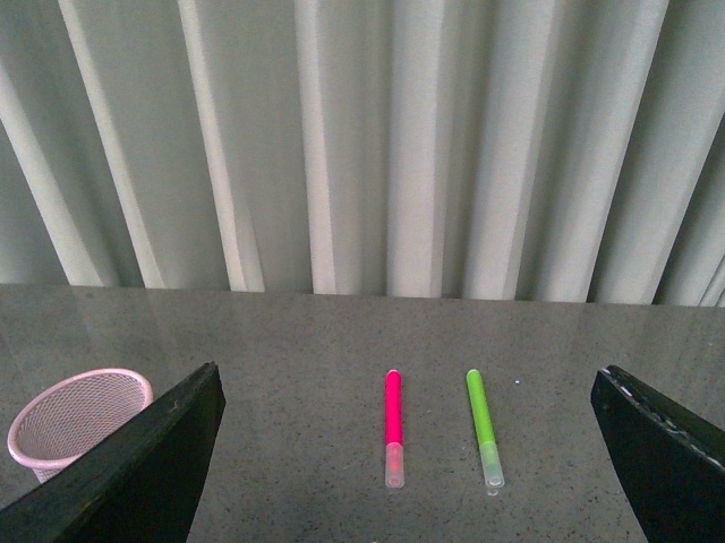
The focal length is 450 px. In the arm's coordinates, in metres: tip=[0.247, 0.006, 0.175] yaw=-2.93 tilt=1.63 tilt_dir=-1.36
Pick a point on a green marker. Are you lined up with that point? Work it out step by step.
Green marker: pixel (482, 428)
Where the gripper would land, going straight down: below the picture
Offset right in the picture ≈ 0.095 m
Offset up in the picture ≈ 0.234 m
Picture right, in the arm's axes = (cos(yaw), sin(yaw)) = (cos(-2.93), sin(-2.93)) = (-0.978, -0.210)
Picture up, in the arm's axes = (-sin(yaw), cos(yaw)) = (0.210, -0.978)
Move = offset right * picture right + offset up * picture up = 0.095 * (-0.978, -0.210) + 0.234 * (0.210, -0.978) = (-0.044, -0.249) m
Target = tip + move = (0.247, 0.006) + (-0.044, -0.249) = (0.203, -0.243) m
Distance to move = sqrt((-0.044)^2 + (-0.249)^2) = 0.253 m
Lined up (within 0.02 m)? 0.253 >= 0.02, so no
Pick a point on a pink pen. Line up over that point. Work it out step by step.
Pink pen: pixel (393, 425)
Where the gripper would land, going straight down: below the picture
Offset right in the picture ≈ 0.013 m
Offset up in the picture ≈ 0.237 m
Picture right, in the arm's axes = (cos(yaw), sin(yaw)) = (cos(-2.93), sin(-2.93)) = (-0.978, -0.210)
Picture up, in the arm's axes = (-sin(yaw), cos(yaw)) = (0.210, -0.978)
Move = offset right * picture right + offset up * picture up = 0.013 * (-0.978, -0.210) + 0.237 * (0.210, -0.978) = (0.037, -0.235) m
Target = tip + move = (0.247, 0.006) + (0.037, -0.235) = (0.284, -0.229) m
Distance to move = sqrt(0.037^2 + (-0.235)^2) = 0.238 m
Lined up before the move (within 0.02 m)? 0.238 >= 0.02, so no
